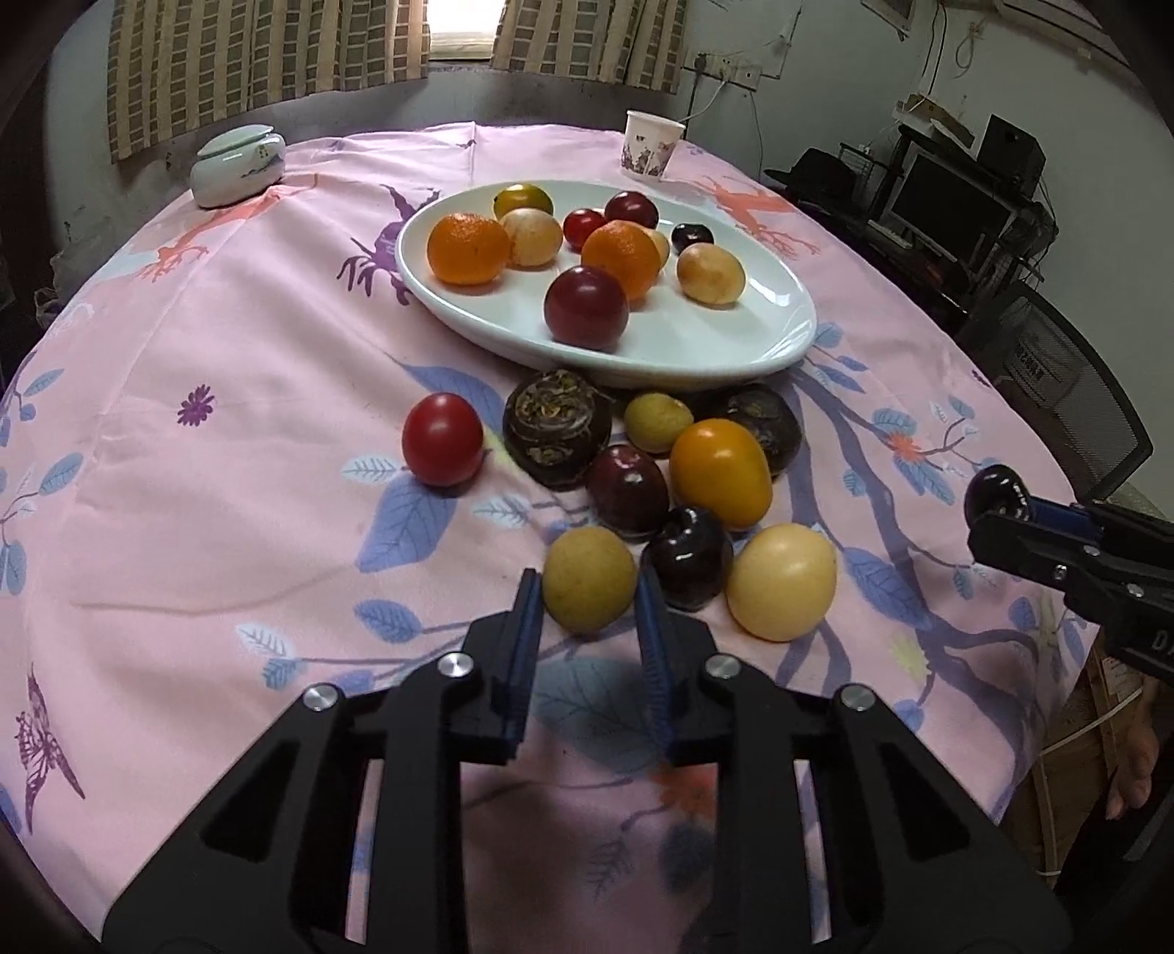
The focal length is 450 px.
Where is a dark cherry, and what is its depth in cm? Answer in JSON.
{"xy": [690, 551], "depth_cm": 13.2}
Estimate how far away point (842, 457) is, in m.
0.21
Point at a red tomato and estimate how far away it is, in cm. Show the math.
Pixel: (442, 442)
Endpoints: (442, 392), (442, 486)
Size in pixels = 486 - 392 = 94 px
Physical size ~ 3.2 cm
Depth = focal length * physical size / size in pixels = 450 * 3.2 / 94 = 15.3 cm
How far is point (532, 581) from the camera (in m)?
0.11
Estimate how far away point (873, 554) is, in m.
0.17
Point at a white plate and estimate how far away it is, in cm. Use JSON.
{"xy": [679, 343], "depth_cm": 23.2}
